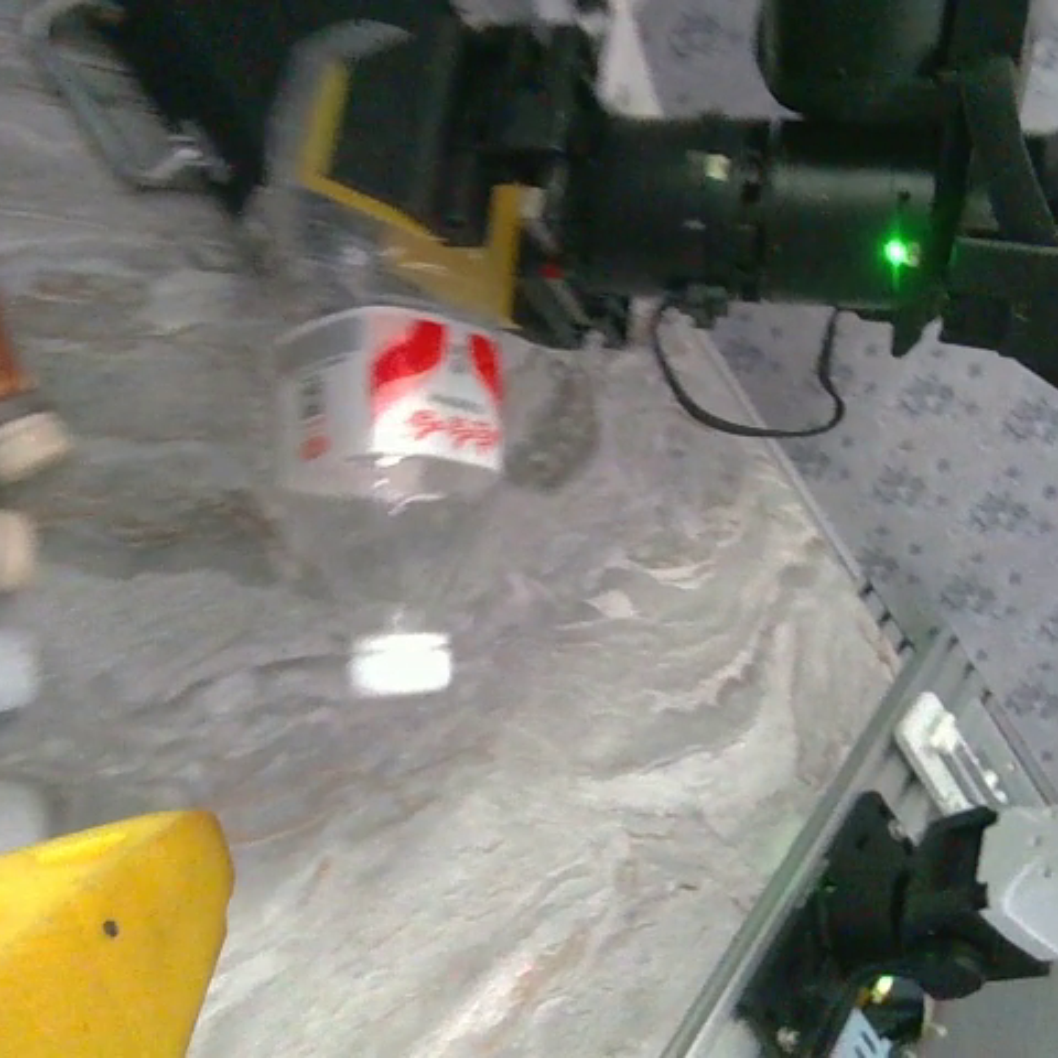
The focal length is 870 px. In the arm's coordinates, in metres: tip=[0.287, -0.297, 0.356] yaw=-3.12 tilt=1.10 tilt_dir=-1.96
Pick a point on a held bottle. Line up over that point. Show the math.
Held bottle: pixel (393, 408)
Spot straight below the gripper: (111, 965)
Offset right in the picture: about 0.008 m
Offset up in the picture: about 0.151 m
Picture right, in the arm's axes = (cos(yaw), sin(yaw)) = (cos(-3.12), sin(-3.12)) = (-1.000, -0.022)
Picture up, in the arm's axes = (-sin(yaw), cos(yaw)) = (0.022, -1.000)
Move = offset right * picture right + offset up * picture up = 0.008 * (-1.000, -0.022) + 0.151 * (0.022, -1.000) = (-0.005, -0.151) m
Goal = tip + move = (0.287, -0.297) + (-0.005, -0.151) = (0.282, -0.448) m
Length of the move = sqrt((-0.005)^2 + (-0.151)^2) = 0.151 m
Lined up to begin with (within 0.02 m)? 0.151 >= 0.02, so no
